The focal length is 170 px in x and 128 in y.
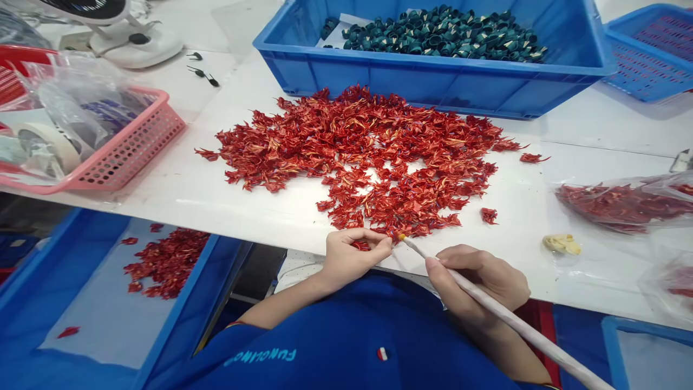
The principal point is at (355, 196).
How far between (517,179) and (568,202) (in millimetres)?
87

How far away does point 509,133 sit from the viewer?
359 millimetres

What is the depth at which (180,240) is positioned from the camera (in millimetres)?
487

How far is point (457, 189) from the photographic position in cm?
29.7

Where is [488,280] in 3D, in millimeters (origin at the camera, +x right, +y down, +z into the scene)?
(106, 89, 135)

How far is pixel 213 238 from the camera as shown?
0.40 metres

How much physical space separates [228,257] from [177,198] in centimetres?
24.3

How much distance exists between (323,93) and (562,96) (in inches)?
18.26

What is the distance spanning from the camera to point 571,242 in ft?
0.85

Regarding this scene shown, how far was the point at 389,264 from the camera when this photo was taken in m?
0.27

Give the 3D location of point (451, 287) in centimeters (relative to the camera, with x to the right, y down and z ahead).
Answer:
(8.2, 10.4, 14.4)

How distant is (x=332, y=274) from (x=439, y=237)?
7.49 inches

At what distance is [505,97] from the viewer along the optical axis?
334 mm

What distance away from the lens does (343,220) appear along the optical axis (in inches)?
11.31

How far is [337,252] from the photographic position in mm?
205

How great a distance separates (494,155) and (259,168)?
46.8 centimetres

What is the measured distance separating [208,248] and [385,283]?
1.363 feet

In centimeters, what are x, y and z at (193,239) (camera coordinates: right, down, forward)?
(-47.4, 16.7, 49.2)
